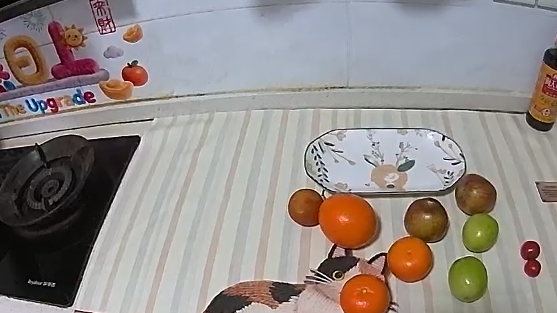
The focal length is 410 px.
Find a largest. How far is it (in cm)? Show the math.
Location: (347, 220)
Edges: (318, 222), (377, 222)
Apparent span = 377 − 318 = 59 px
Actual span ≈ 8.3 cm
Depth = focal length × actual span ÷ apparent span = 410 × 8.3 ÷ 59 = 57.7 cm
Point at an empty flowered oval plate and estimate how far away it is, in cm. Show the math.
Location: (328, 159)
Edges: (304, 162), (466, 162)
Apparent span = 466 − 304 = 162 px
Actual span ≈ 27.8 cm
Depth = focal length × actual span ÷ apparent span = 410 × 27.8 ÷ 162 = 70.4 cm
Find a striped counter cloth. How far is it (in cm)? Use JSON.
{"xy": [221, 205], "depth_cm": 65.5}
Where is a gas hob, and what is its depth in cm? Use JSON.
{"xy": [15, 212], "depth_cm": 62.1}
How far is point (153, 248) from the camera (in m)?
0.60
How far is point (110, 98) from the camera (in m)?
0.79
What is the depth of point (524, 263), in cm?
56.3
